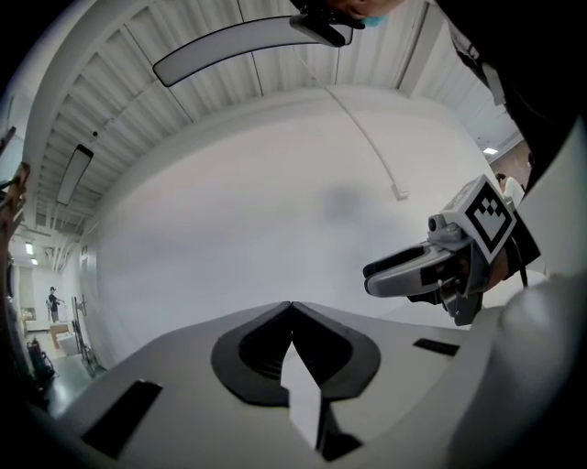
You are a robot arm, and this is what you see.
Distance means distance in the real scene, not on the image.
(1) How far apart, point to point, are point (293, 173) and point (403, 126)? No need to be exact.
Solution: Approx. 102 centimeters.
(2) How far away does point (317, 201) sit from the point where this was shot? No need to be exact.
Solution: Approx. 68 centimeters.
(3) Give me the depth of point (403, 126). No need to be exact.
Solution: Approx. 75 centimeters.
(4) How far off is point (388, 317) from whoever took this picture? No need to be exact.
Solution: Approx. 54 centimeters.
